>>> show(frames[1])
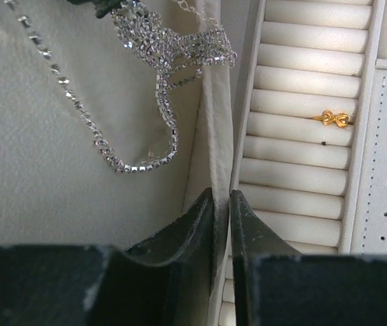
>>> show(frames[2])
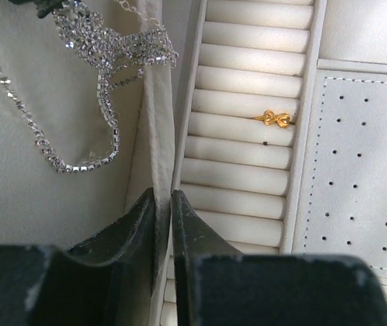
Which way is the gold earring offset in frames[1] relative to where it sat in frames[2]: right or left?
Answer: right
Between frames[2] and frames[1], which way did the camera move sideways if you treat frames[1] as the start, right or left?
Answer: right
